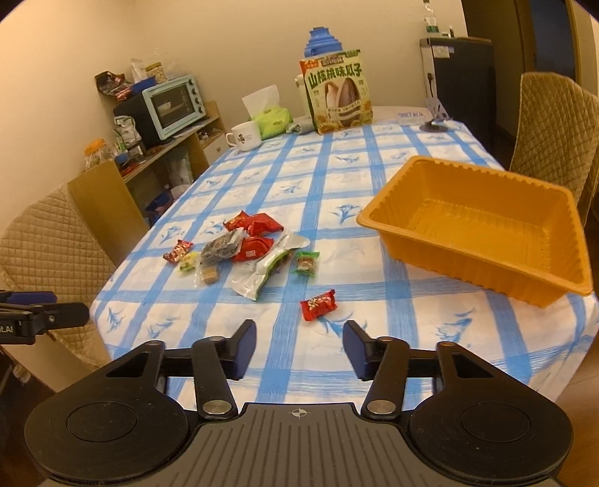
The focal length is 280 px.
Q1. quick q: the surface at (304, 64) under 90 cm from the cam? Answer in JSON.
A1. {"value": true}

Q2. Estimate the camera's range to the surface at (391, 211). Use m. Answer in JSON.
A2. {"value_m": 0.345}

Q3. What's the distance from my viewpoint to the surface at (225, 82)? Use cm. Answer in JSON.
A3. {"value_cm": 138.3}

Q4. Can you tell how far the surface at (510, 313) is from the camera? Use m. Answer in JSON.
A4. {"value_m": 0.234}

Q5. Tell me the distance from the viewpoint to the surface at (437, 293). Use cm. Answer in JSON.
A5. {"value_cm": 28.3}

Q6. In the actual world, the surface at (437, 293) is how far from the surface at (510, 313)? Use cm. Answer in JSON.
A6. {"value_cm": 9.2}

